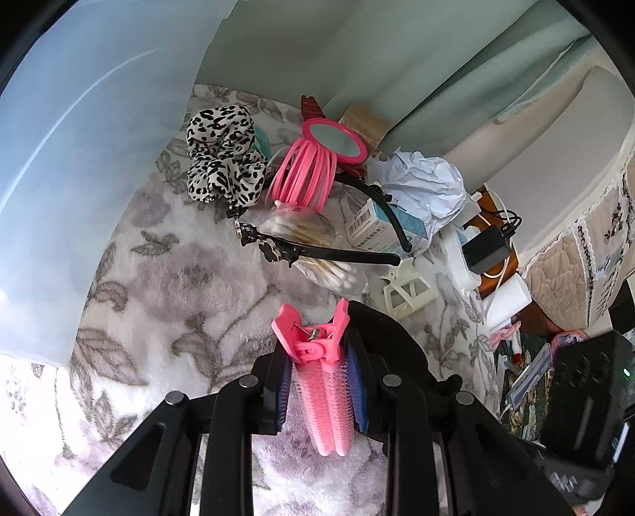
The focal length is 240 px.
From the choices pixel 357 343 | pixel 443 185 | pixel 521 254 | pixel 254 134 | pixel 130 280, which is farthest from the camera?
pixel 521 254

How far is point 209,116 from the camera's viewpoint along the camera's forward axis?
13.5cm

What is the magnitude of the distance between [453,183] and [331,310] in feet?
0.626

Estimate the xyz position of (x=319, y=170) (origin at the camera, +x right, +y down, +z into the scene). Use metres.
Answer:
(0.002, -0.073, 0.164)

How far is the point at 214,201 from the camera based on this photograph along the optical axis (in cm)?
18.4

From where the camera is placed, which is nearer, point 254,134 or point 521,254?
point 254,134

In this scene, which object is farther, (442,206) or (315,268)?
(442,206)

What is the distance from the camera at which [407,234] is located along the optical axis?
0.217 meters

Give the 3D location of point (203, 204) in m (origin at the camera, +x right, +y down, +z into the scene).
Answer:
(-0.092, -0.056, 0.178)

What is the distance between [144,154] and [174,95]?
62 millimetres

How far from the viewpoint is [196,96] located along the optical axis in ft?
0.788

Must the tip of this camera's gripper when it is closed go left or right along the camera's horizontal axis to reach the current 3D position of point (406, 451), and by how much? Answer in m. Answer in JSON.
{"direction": "right", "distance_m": 0.022}

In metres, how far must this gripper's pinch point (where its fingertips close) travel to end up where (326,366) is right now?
0.030

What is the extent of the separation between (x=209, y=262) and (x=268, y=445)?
12.8 cm

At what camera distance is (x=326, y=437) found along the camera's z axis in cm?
12.1

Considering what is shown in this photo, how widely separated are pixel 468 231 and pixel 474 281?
0.099m

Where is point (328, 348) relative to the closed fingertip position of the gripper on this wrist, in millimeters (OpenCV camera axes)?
(5, -3, -32)

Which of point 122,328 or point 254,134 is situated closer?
point 122,328

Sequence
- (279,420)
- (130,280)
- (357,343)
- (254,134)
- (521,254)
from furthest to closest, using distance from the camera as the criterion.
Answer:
(521,254) > (254,134) > (130,280) > (357,343) > (279,420)

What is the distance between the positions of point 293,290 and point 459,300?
24.4 centimetres

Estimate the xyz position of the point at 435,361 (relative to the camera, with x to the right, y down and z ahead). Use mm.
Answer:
(121, 91, 217)

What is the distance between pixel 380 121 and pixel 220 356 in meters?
0.302

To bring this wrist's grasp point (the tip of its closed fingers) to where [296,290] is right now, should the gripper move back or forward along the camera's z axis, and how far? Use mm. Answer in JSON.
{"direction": "forward", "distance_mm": 52}

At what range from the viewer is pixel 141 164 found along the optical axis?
0.162 m

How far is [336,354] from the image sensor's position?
9.7 centimetres

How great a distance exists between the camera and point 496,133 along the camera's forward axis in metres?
0.304

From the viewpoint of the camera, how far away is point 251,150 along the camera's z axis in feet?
0.556
